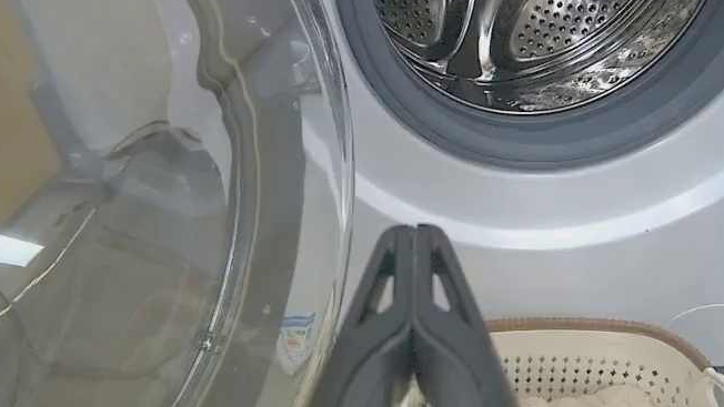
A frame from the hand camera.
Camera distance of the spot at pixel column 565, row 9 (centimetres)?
I'd say 75 centimetres.
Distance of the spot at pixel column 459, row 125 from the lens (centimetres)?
I'd estimate 48 centimetres.
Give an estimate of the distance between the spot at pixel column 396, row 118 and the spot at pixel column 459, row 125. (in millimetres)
I'd say 56 millimetres.
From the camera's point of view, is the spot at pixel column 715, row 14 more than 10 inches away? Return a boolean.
True
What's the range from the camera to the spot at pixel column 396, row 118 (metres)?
Approximately 0.47 metres.
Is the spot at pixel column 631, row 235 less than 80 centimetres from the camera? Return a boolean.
True
